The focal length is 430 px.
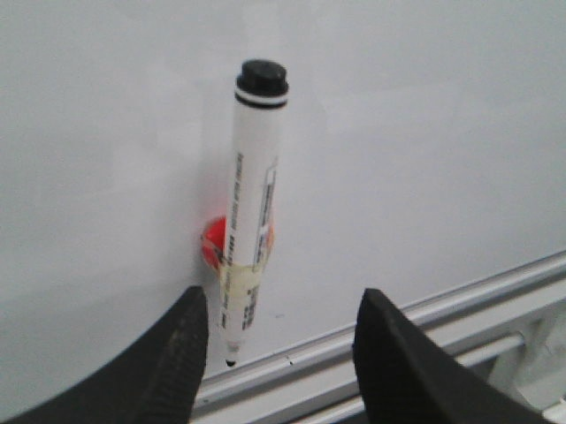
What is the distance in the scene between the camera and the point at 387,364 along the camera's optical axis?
0.291 feet

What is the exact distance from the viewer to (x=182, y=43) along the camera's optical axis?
5.66 inches

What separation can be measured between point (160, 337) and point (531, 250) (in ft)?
0.889

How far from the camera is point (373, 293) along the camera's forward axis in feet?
0.356

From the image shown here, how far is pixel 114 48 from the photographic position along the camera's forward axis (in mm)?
138

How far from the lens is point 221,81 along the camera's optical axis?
0.509ft

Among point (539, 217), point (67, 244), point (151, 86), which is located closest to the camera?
point (151, 86)

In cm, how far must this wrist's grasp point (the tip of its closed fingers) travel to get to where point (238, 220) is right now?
4.6

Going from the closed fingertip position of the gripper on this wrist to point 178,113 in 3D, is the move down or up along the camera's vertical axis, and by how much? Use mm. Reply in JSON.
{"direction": "up", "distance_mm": 62}

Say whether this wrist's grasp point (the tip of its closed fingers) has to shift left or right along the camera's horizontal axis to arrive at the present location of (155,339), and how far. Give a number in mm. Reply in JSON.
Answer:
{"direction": "left", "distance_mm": 24}

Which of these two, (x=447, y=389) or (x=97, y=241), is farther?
(x=97, y=241)

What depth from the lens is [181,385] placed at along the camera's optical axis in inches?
3.53

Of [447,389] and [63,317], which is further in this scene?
[63,317]

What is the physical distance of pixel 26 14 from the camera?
0.126m

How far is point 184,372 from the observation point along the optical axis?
9.1 cm

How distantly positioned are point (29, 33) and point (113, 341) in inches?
5.79

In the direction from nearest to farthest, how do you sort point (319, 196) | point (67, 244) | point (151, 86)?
point (151, 86)
point (67, 244)
point (319, 196)

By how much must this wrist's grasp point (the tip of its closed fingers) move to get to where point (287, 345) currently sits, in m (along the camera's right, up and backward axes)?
(0.003, -0.057, -0.143)

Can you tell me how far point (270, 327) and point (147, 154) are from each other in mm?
130

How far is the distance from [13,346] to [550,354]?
1.330ft

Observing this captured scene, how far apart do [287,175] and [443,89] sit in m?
0.075

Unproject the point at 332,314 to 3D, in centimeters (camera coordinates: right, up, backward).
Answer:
(2.9, -7.0, -25.5)

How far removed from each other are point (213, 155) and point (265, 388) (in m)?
0.182

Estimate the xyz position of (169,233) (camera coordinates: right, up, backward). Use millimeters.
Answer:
(-49, -17, -187)

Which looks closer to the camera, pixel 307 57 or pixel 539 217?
pixel 307 57

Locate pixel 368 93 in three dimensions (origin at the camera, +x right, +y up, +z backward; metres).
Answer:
(0.034, 0.041, -0.176)

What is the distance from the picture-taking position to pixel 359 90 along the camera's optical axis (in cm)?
17.4
